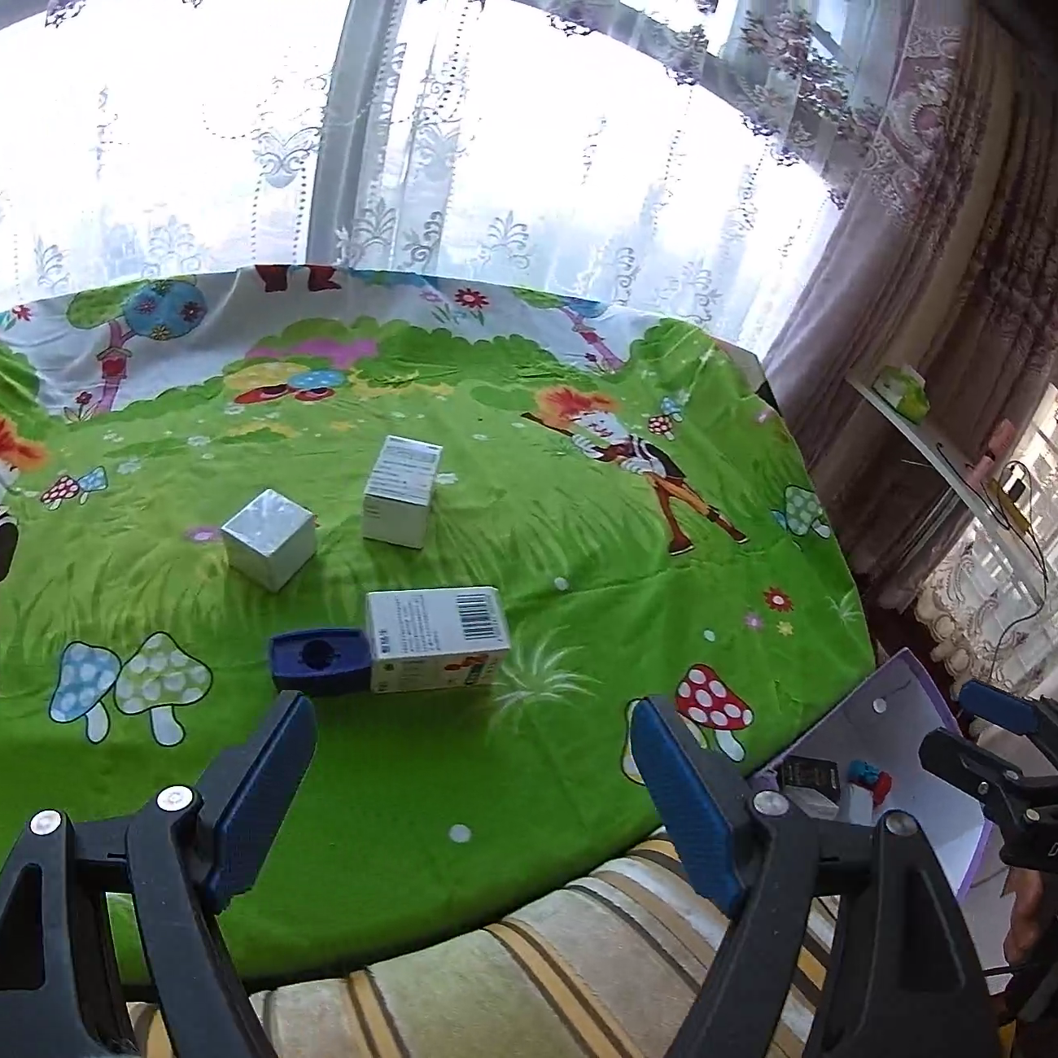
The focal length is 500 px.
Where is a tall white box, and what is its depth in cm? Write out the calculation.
Pixel: (402, 501)
Endpoints: (366, 484), (431, 498)
Size in pixels = sqrt((431 - 366)^2 + (498 - 484)^2) = 66 px
Real size: about 4.2 cm
Depth = focal length * real size / size in pixels = 500 * 4.2 / 66 = 31.8 cm
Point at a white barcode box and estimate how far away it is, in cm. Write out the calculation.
Pixel: (435, 640)
Endpoints: (368, 643), (509, 635)
Size in pixels = sqrt((509 - 368)^2 + (643 - 635)^2) = 141 px
Real size: about 6.9 cm
Depth = focal length * real size / size in pixels = 500 * 6.9 / 141 = 24.5 cm
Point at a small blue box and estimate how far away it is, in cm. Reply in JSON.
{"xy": [318, 662], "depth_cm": 23.6}
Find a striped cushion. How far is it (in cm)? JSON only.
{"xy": [561, 968], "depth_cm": 13.8}
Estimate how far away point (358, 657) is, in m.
0.239
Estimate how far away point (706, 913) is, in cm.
15.0
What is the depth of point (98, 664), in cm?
22.0
